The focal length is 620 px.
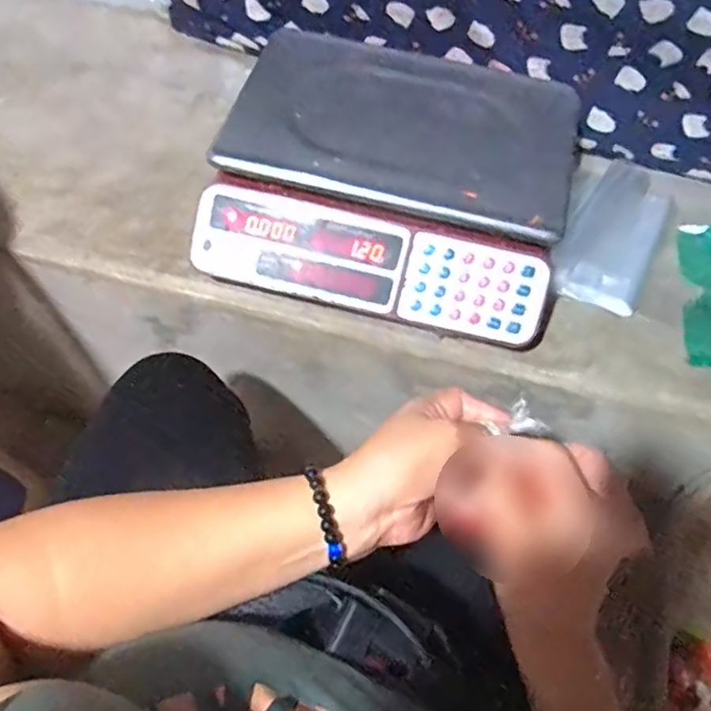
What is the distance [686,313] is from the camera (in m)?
0.661

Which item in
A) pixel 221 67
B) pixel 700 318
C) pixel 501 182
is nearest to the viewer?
pixel 700 318

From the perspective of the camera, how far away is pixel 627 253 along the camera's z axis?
2.254ft

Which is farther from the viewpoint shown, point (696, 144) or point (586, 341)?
point (696, 144)

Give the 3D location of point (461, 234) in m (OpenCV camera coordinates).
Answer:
(0.100, -0.114, 0.585)

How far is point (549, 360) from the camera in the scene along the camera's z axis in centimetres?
62.5

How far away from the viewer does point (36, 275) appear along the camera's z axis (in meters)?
0.691

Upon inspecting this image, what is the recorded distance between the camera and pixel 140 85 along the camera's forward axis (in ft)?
2.641

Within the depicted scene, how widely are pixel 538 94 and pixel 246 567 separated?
2.017ft

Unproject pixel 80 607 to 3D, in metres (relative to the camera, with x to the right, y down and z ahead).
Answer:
(-0.130, 0.119, 0.295)

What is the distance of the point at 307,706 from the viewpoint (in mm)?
271

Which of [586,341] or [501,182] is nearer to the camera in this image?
[586,341]

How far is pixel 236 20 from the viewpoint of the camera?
0.802 meters

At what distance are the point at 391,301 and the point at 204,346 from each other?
10.95 inches

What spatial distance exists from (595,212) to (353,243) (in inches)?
11.80

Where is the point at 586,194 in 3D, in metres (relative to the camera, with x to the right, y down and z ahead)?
(0.265, -0.185, 0.710)

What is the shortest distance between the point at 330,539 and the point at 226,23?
736 mm

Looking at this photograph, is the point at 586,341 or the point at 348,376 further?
the point at 348,376

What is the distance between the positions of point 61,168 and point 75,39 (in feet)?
0.852

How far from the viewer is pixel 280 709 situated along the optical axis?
10.37 inches

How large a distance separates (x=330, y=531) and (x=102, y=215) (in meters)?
0.506

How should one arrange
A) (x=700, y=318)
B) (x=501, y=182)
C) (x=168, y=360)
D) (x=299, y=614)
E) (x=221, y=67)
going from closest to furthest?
1. (x=299, y=614)
2. (x=168, y=360)
3. (x=700, y=318)
4. (x=501, y=182)
5. (x=221, y=67)

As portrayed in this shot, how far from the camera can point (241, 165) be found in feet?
1.932
